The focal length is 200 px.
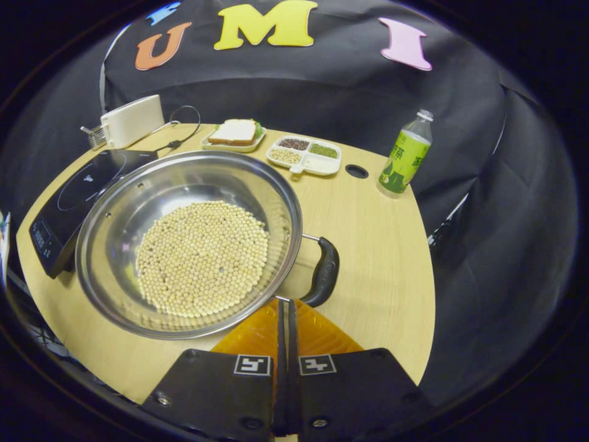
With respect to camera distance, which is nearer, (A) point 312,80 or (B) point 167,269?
(B) point 167,269

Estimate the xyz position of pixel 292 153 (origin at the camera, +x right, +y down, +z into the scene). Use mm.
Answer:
(-3, -171, 417)

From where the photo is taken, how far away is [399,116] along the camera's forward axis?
0.49 metres

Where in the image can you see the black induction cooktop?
(79, 196)

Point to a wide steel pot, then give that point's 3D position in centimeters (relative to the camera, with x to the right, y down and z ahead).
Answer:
(125, 215), at (-22.7, -1.0, 19.3)

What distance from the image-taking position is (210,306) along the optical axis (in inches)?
6.60

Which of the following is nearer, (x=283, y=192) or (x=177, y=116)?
(x=283, y=192)

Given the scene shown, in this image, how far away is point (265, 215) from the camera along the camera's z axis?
0.762 ft

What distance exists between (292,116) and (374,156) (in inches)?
12.55

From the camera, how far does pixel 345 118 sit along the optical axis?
0.56 m

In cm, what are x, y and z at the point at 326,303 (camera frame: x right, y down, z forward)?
(3.8, 10.8, 20.8)

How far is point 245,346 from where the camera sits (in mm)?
79

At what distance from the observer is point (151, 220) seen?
0.22 meters

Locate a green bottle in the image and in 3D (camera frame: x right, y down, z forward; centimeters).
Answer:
(404, 156), at (20.1, -13.2, 30.0)

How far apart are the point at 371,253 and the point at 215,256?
212mm

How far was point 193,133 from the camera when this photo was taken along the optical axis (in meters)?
0.48

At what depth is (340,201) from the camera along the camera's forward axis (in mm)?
342

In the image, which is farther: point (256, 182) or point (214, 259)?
point (256, 182)

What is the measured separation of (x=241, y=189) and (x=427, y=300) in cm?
32.1

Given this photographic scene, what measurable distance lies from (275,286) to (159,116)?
30.02 inches
